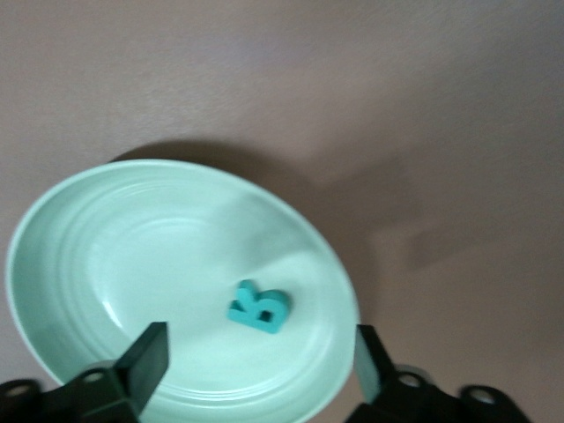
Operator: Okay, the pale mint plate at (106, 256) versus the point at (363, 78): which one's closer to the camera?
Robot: the point at (363, 78)
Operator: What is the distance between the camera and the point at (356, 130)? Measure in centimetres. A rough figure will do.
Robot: 17 cm
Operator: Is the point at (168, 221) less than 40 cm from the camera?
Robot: yes
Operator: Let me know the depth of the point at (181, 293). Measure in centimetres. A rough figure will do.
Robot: 21 cm
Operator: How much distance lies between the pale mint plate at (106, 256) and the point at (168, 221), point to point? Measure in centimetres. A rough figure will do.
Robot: 5 cm
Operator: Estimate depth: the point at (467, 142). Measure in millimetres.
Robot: 168 mm
